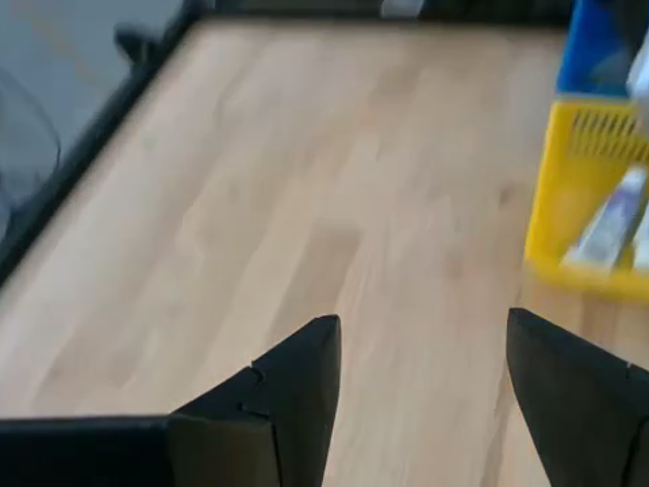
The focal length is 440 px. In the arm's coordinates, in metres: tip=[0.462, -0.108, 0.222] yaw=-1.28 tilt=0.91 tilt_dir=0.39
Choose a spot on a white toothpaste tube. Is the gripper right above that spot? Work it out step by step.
White toothpaste tube: pixel (595, 252)
Going straight down, the gripper lands at: (438, 447)
Gap right in the picture ≈ 0.126 m
Gap up in the picture ≈ 0.129 m
Picture right, in the arm's axes = (cos(yaw), sin(yaw)) = (cos(-1.28), sin(-1.28)) = (0.287, -0.958)
Picture up, in the arm's axes = (-sin(yaw), cos(yaw)) = (0.958, 0.287)
Move = gap right · picture right + gap up · picture up = 0.126 · (0.287, -0.958) + 0.129 · (0.958, 0.287) = (0.160, -0.084) m
New position = tip + move = (0.462, -0.108) + (0.160, -0.084) = (0.622, -0.192) m
Length of the move = √(0.160² + (-0.084)²) = 0.181 m
Lined up (within 0.02 m)? 0.181 ≥ 0.02, so no
